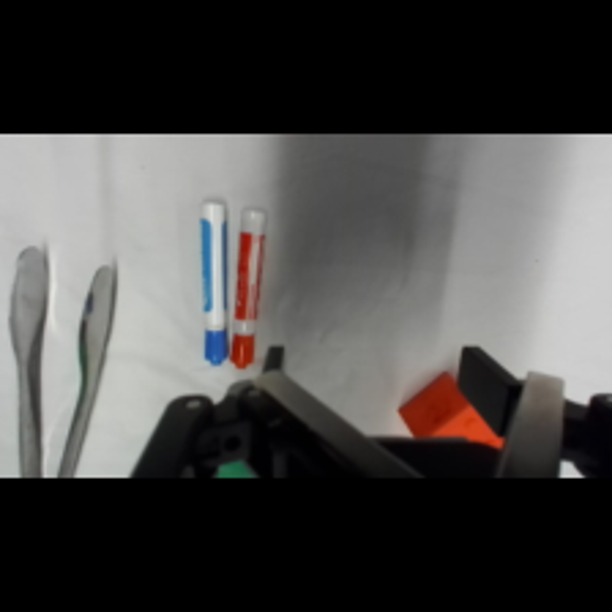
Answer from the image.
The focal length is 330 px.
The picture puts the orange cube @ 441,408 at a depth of 26 centimeters.
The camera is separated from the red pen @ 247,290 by 26 centimeters.
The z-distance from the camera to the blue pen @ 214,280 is 25 centimeters.
